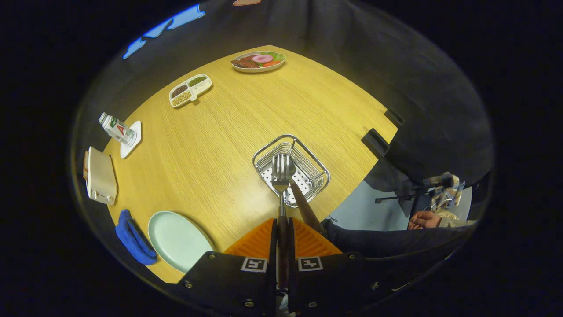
The food plate at (258, 60) vs the pale green plate at (176, 240): how much deeper into the scene is the first? (in millimeters) Roughly is fine.
about 190 mm

Which sits closer to the camera, the surface at (368, 189) or the surface at (334, 159), in this frame?
the surface at (334, 159)

What is the Euclidean distance between the pale green plate at (176, 240) and the food plate at (258, 60)? (in millimeters) Roughly is fine.
about 667 mm

What is the direct line distance between the surface at (236, 169) and the surface at (356, 210)? (in millimeters) Roughly is fine.
about 1089 mm

I'm wondering how far the surface at (272, 210) is from the surface at (369, 171). (in millimeters) Roughly is fine.
about 227 mm

When you look at this photo, can you tell me which of the two, the surface at (398, 127) or the surface at (272, 210), is positioned farther away from the camera that took it?
the surface at (398, 127)

